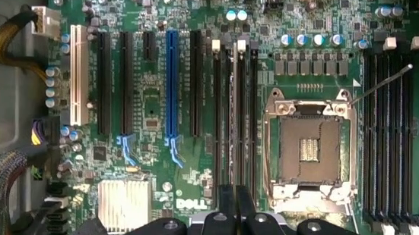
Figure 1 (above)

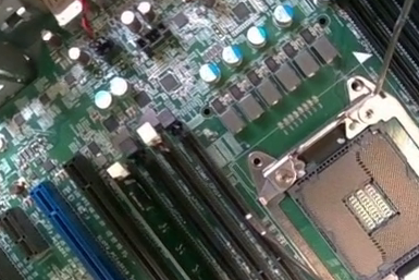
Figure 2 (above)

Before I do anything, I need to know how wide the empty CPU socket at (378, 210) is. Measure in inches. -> 1.9
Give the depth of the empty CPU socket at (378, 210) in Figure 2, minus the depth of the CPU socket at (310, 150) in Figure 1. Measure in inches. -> -2.2
